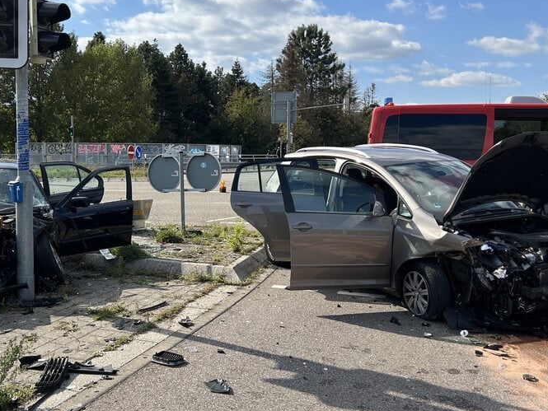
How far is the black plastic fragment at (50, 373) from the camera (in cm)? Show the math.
Opposite edges: (62, 356), (44, 394)
True size ≈ 31.6 cm
Size in the image = sqrt((62 - 44)^2 + (394 - 356)^2) = 42 px
Focal length ≈ 530 px
Distance from the camera = focal length * true size / size in the image = 530 * 31.6 / 42 = 398.8 cm
